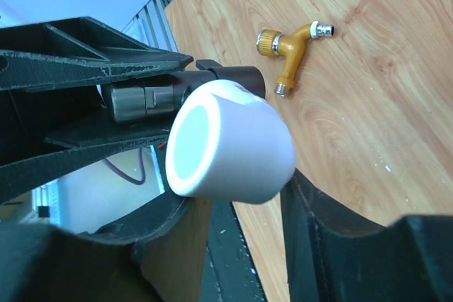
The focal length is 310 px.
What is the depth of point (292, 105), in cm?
42.9
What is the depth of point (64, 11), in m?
0.64
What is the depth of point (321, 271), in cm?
6.1
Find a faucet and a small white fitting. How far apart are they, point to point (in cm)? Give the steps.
Faucet: pixel (275, 45), depth ≈ 43.1 cm
Small white fitting: pixel (230, 149), depth ≈ 8.9 cm
Difference across the image ≈ 13.4 cm
Depth difference = 43.1 - 8.9 = 34.2 cm
Distance = √(difference across the image² + depth difference²) = √(13.4² + 34.2²) = 36.7 cm
